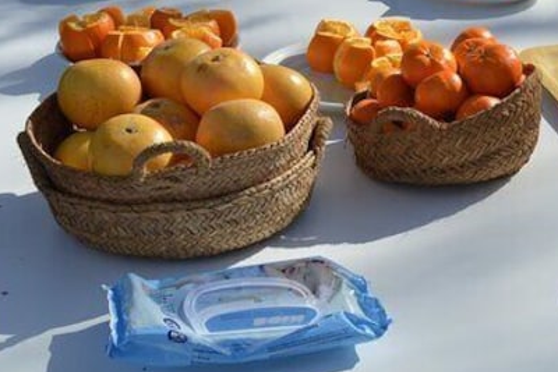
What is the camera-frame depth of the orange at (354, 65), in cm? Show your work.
Opposite edges: (353, 37), (353, 87)
True size across the line of sight: about 8.2 cm
Size in pixels = 87 - 37 = 50 px
Focal length: about 1440 px
Depth = focal length * true size / size in pixels = 1440 * 8.2 / 50 = 236.2 cm
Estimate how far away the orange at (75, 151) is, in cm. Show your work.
Opposite edges: (80, 130), (81, 171)
True size across the line of sight: about 5.3 cm
Size in pixels = sqrt((81 - 80)^2 + (171 - 130)^2) = 41 px
Depth = focal length * true size / size in pixels = 1440 * 5.3 / 41 = 186.1 cm
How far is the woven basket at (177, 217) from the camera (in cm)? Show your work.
Opposite edges: (22, 159), (325, 146)
True size across the line of sight: about 38.1 cm
Size in pixels = sqrt((325 - 22)^2 + (159 - 146)^2) = 303 px
Depth = focal length * true size / size in pixels = 1440 * 38.1 / 303 = 181.1 cm
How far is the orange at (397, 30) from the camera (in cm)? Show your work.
Opposite edges: (367, 27), (422, 38)
True size across the line of sight: about 9.5 cm
Size in pixels = sqrt((422 - 367)^2 + (38 - 27)^2) = 56 px
Depth = focal length * true size / size in pixels = 1440 * 9.5 / 56 = 244.3 cm
